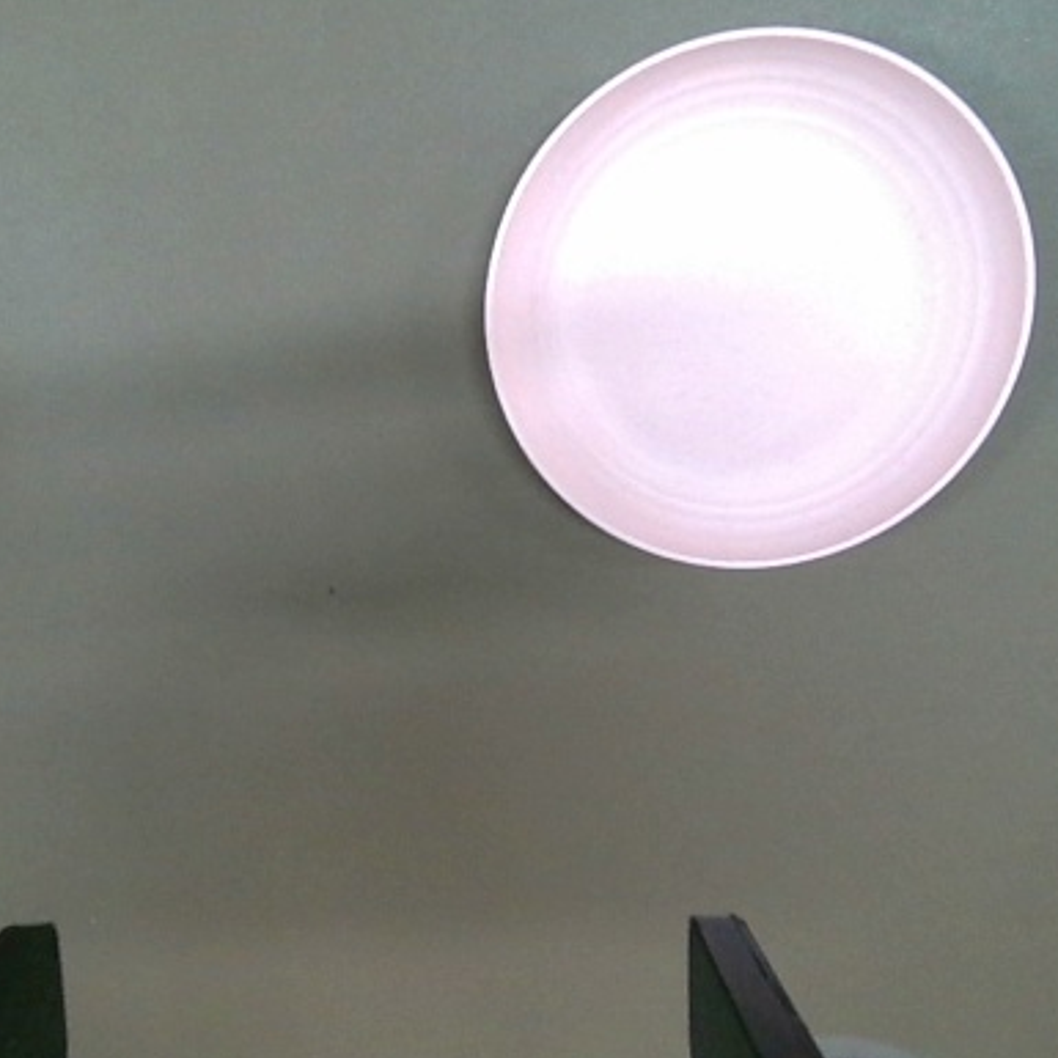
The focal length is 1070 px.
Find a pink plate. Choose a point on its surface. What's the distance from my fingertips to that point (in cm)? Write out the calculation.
Where the fingertips would meet: at (376, 938), depth ≈ 16.4 cm
Pink plate: at (759, 273), depth ≈ 40.5 cm
Ahead = object depth - fingertip depth = 40.5 - 16.4 = 24.1 cm
Right of the fingertips ≈ 13.0 cm
Down from the fingertips ≈ -16.6 cm
Total distance = sqrt(ahead^2 + right^2 + down^2) = sqrt(24.1^2 + 13.0^2 + (-16.6)^2) = 32.0 cm
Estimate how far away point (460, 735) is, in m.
0.498
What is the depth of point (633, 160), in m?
0.398
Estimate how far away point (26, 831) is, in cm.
56.7
